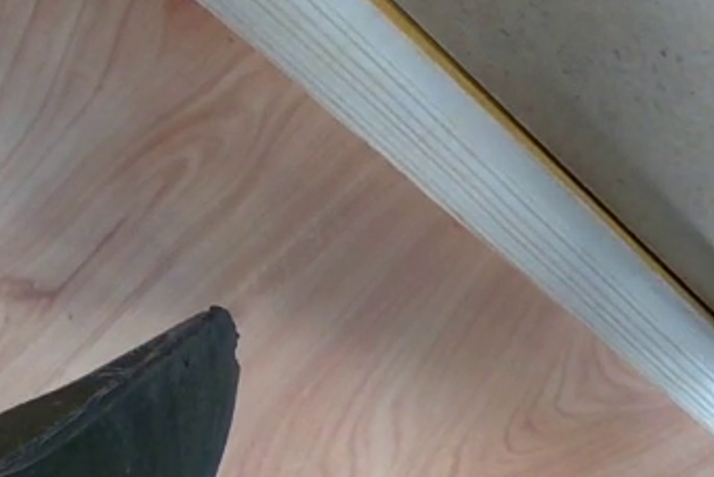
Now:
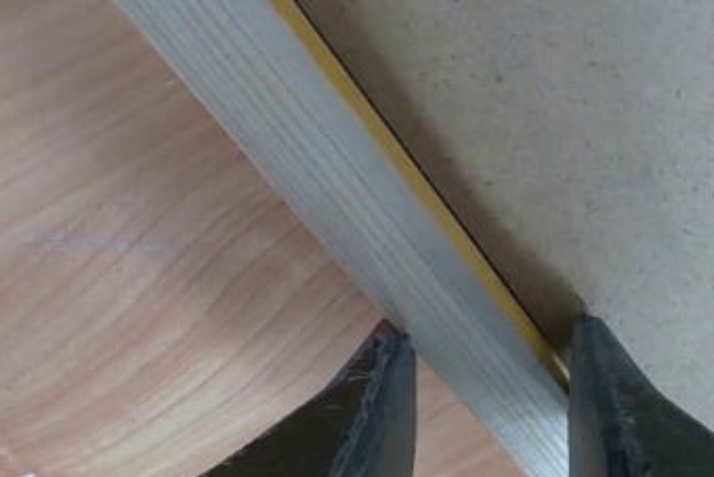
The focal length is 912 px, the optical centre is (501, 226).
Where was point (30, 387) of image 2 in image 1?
out of view
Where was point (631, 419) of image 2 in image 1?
on the gripper
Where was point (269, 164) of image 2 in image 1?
out of view
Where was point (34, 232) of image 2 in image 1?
out of view
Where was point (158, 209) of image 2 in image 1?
out of view
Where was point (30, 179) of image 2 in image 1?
out of view
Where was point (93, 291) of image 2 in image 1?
out of view
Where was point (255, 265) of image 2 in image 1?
out of view
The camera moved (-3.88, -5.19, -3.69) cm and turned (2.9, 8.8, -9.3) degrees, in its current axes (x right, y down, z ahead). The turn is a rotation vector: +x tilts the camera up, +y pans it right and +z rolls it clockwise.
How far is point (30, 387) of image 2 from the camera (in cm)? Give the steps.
Match in image 1: out of view, so can't triangulate
Depth by eye ≈ 15.2 cm
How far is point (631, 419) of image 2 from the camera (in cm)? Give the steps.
Match in image 1: it moves with the camera, so can't triangulate
Depth by eye ≈ 9.9 cm
